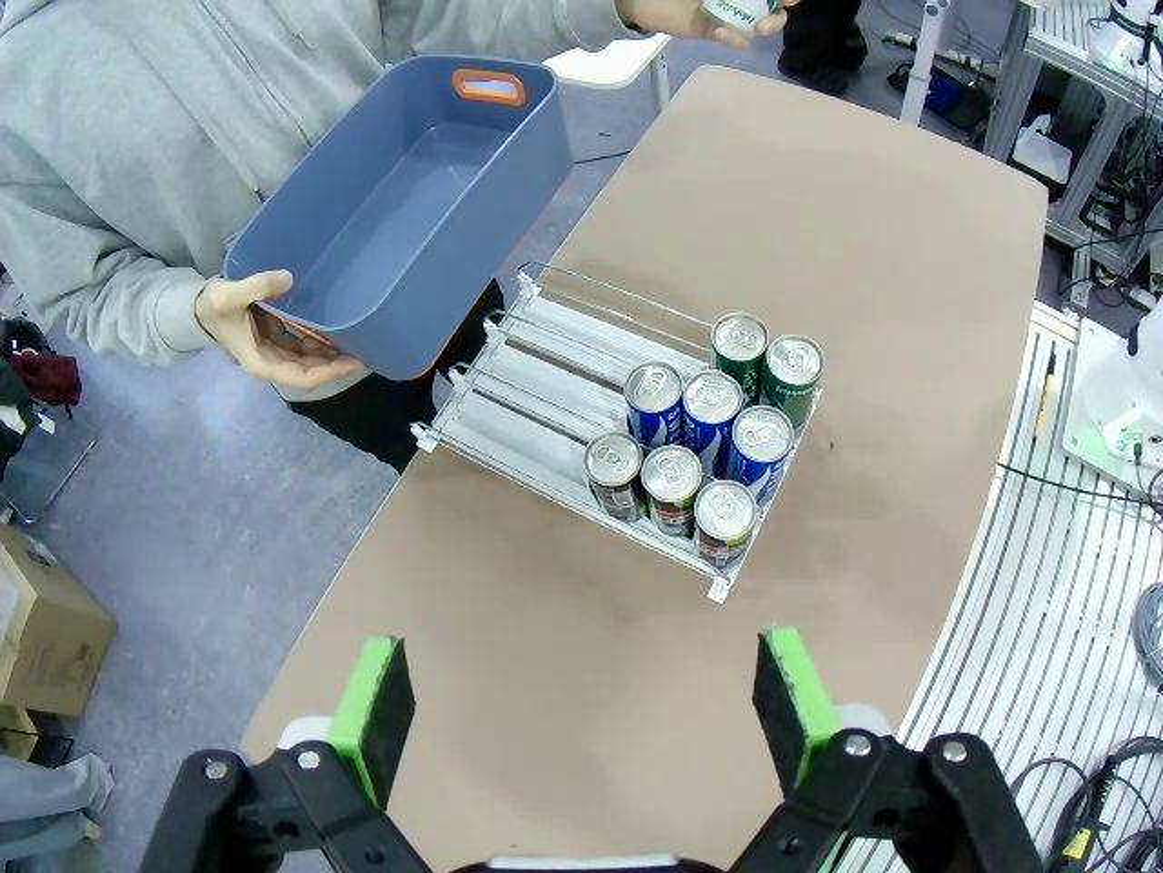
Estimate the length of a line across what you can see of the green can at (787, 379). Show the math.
Actual size ≈ 4.9 cm
Opposite edges: (764, 372), (817, 388)
Apparent size = √((817 − 764)² + (388 − 372)²) = 55 px
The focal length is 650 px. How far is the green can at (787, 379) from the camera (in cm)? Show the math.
Distance = focal length × actual size ÷ apparent size = 650 × 4.9 ÷ 55 = 57.9 cm
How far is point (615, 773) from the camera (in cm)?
56.8
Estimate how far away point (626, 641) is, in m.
0.62
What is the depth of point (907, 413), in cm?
66.5
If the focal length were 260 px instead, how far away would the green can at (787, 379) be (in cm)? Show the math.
Distance = focal length × actual size ÷ apparent size = 260 × 4.9 ÷ 55 = 23.2 cm
